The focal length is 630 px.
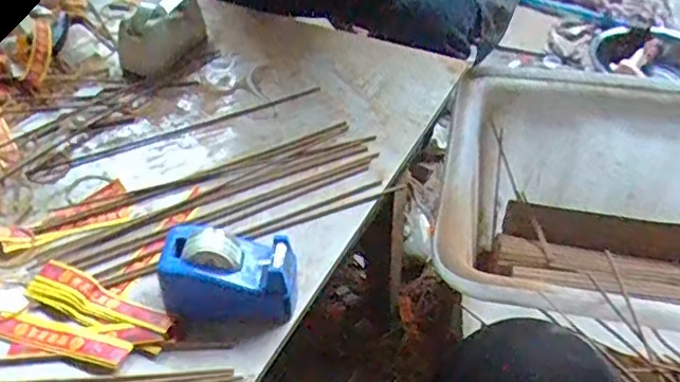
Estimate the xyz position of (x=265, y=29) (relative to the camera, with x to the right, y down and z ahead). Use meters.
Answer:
(-0.096, -0.207, 0.821)

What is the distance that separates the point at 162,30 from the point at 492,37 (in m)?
0.492

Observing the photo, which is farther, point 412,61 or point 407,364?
point 407,364

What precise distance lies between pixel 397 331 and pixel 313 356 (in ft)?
0.449

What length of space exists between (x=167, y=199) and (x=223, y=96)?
0.176 metres

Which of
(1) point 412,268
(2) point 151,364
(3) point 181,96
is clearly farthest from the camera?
(1) point 412,268

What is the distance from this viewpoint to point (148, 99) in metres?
0.690

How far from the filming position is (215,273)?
454 mm

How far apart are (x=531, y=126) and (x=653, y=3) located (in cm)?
102.3

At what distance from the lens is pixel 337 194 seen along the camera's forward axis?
580 mm

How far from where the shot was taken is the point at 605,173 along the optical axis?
988 mm

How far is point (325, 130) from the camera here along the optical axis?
2.153 feet

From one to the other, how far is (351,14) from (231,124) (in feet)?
1.841

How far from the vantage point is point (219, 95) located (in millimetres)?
706

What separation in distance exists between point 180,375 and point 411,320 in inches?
23.33

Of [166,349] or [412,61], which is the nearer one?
[166,349]

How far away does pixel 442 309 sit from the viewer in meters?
0.999

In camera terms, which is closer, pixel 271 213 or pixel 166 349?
pixel 166 349

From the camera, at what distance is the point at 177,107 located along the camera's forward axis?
68.3 centimetres

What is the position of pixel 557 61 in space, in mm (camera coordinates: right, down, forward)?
(519, -305, 1548)

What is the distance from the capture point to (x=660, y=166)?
0.948 meters

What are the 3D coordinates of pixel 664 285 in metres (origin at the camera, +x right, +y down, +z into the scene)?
(0.440, 0.129, 0.862)

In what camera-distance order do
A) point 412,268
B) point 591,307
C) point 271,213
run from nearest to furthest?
point 271,213 → point 591,307 → point 412,268
